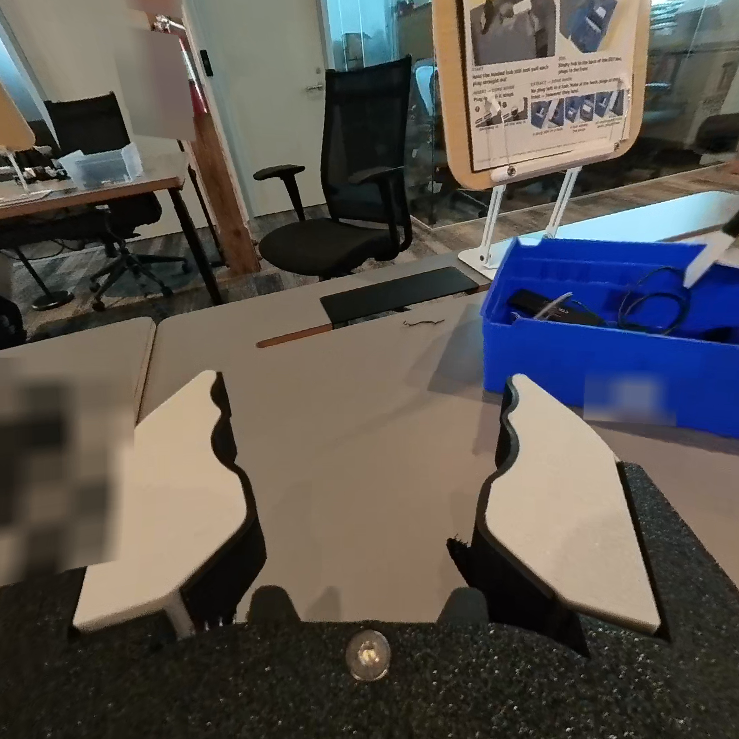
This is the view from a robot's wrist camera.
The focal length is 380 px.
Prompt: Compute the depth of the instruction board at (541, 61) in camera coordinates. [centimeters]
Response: Approximately 52.0 cm

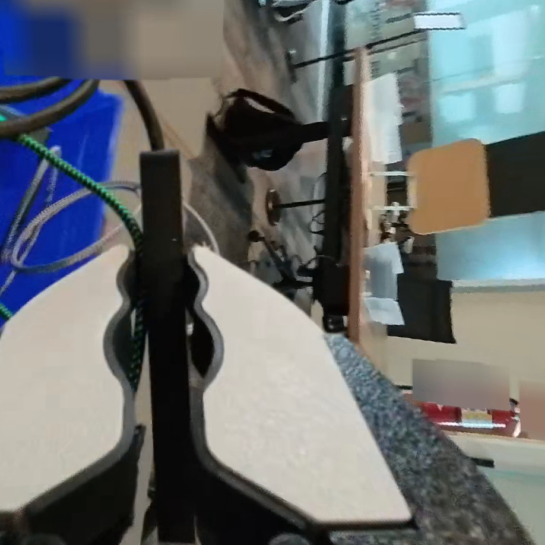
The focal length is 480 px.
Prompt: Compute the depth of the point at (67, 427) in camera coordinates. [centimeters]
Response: Approximately 6.9 cm

